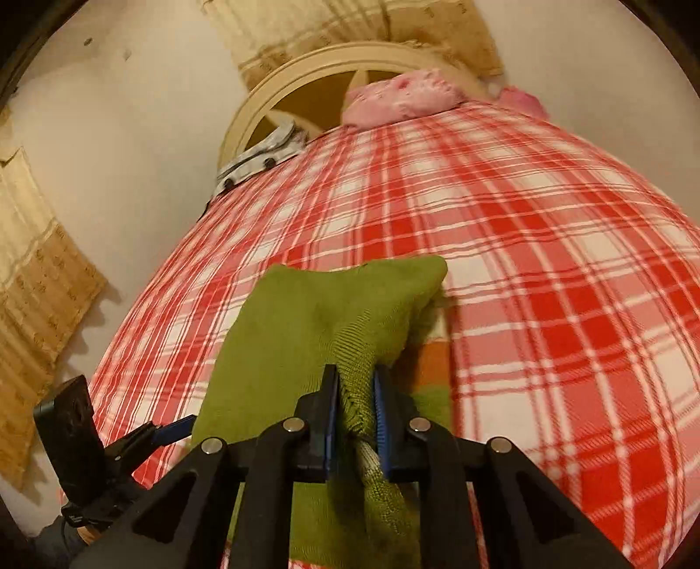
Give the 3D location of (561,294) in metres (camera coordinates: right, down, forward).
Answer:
(0.184, -0.006, 0.182)

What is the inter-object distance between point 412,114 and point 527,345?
3.473 ft

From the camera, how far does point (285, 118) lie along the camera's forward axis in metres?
1.29

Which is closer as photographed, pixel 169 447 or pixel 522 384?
pixel 522 384

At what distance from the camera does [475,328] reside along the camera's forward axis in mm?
203

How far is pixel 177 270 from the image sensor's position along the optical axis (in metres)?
0.69

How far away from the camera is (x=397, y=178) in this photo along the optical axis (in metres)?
0.47

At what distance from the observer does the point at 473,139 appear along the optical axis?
501mm

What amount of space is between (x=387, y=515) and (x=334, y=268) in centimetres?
29.3

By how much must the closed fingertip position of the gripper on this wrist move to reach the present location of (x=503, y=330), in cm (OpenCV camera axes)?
(12.1, -1.3, 6.1)

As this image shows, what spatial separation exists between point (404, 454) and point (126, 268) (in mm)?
1983

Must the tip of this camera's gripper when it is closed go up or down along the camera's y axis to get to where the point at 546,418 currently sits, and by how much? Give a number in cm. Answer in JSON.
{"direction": "down", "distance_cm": 4.0}

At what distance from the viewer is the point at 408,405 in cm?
9.0

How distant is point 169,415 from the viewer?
27.7 cm

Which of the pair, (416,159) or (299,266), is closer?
(299,266)

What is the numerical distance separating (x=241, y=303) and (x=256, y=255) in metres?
0.14

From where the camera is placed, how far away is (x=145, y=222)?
147.6cm

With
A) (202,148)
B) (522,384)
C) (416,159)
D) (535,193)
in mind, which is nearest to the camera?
(522,384)

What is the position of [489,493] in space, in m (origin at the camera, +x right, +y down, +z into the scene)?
(0.037, 0.051, 0.051)

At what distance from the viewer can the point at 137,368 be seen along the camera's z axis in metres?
0.41

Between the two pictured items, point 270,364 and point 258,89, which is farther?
point 258,89

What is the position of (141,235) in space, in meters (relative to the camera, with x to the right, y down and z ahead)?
(-1.515, -0.477, 1.434)

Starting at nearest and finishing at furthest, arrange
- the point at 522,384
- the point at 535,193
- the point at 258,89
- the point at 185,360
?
the point at 522,384, the point at 535,193, the point at 185,360, the point at 258,89

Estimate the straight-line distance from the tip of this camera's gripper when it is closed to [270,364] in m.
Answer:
0.11

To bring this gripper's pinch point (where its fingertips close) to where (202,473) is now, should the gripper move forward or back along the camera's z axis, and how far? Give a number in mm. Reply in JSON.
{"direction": "back", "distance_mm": 78}

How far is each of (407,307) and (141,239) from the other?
2.05 m

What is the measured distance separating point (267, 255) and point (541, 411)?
45.0 centimetres
